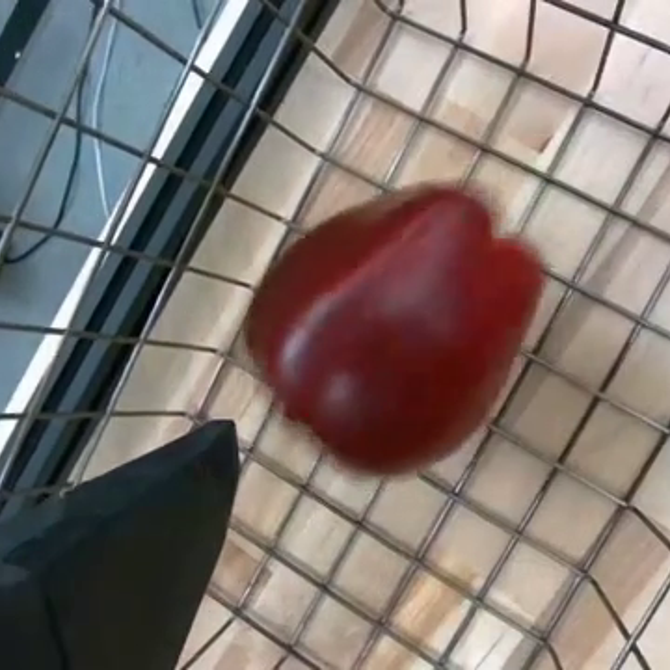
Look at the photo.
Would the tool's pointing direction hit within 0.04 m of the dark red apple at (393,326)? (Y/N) Y
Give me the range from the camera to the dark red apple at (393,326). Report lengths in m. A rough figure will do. 0.15
